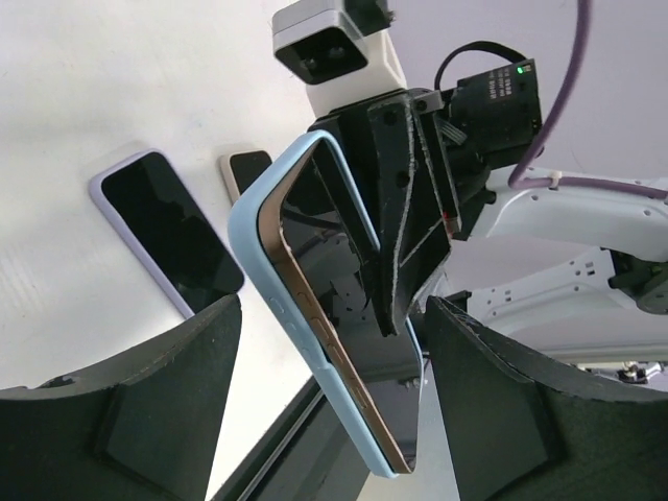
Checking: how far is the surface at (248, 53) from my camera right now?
19.3 in

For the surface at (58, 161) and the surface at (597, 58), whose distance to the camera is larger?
The surface at (597, 58)

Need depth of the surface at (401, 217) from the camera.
8.7 in

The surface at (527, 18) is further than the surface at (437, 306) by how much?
21.4 in

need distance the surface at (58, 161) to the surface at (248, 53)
11.2 in

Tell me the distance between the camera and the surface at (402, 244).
8.8 in

